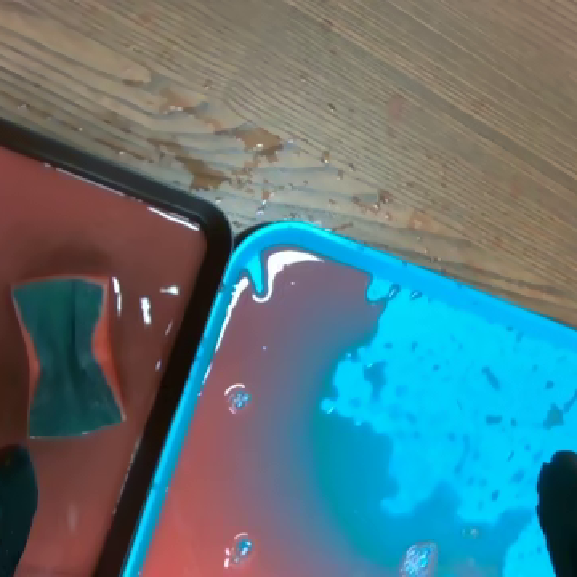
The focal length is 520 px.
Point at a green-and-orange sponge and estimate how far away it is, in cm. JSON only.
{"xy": [68, 356], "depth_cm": 29.4}
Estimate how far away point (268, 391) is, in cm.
36.1
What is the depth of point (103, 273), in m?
0.321
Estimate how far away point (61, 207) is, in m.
0.311
